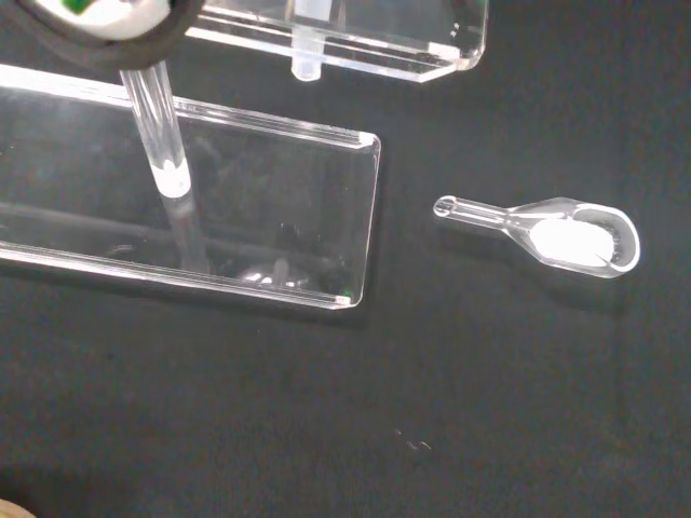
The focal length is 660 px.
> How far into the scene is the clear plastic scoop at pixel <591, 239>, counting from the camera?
The camera depth at the clear plastic scoop at pixel <591, 239> is 342 millimetres.
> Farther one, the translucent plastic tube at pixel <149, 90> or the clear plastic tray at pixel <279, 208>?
Comparing the translucent plastic tube at pixel <149, 90> with the clear plastic tray at pixel <279, 208>, the object at greater depth is the clear plastic tray.
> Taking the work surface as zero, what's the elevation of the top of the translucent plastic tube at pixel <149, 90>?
The top of the translucent plastic tube at pixel <149, 90> is 104 millimetres above the work surface.
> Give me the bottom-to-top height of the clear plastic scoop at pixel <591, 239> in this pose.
In this pose, the height of the clear plastic scoop at pixel <591, 239> is 20 millimetres.
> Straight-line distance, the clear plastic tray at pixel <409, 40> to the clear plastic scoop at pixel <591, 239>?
The clear plastic scoop at pixel <591, 239> lies at a distance from the clear plastic tray at pixel <409, 40> of about 223 millimetres.
